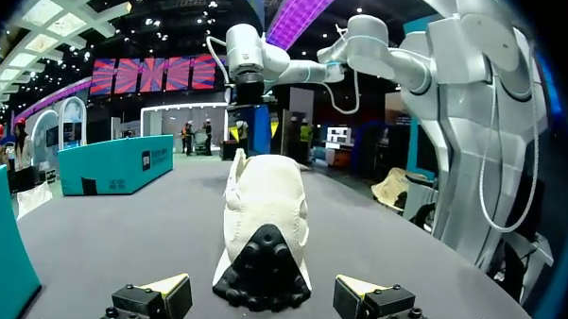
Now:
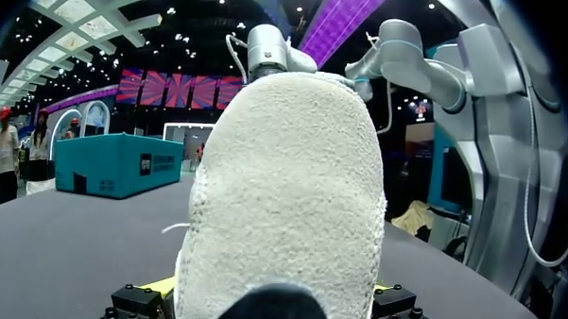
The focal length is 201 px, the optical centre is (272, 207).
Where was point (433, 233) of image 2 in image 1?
[409, 200]
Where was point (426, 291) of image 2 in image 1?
[374, 243]
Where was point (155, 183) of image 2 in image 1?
[155, 175]
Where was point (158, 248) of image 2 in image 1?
[184, 228]
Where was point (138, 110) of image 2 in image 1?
[113, 99]
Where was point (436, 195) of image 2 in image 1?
[413, 164]
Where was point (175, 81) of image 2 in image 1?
[148, 66]
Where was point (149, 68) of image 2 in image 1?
[121, 56]
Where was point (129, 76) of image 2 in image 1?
[102, 67]
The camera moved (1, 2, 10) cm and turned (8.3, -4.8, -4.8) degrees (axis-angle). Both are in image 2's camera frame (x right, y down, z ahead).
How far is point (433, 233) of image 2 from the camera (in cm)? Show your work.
Match in image 1: (409, 200)
Lens distortion: too large to triangulate
Depth by eye ≈ 91.7 cm
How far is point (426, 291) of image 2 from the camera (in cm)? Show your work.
Match in image 1: (374, 243)
Lens distortion: too large to triangulate
Depth by eye ≈ 15.0 cm
